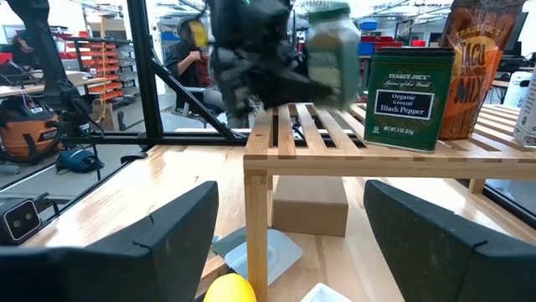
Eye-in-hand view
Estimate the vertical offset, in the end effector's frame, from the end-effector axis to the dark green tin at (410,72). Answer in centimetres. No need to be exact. up by 4 centimetres
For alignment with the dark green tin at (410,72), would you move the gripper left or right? right
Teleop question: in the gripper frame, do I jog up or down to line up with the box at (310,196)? down
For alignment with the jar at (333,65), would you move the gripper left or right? right
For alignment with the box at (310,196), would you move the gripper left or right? right
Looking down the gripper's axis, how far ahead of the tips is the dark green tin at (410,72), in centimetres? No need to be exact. 13 centimetres
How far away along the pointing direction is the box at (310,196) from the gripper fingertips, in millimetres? 245 millimetres
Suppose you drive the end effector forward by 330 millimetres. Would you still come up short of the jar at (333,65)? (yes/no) no
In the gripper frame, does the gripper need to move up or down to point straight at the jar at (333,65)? up
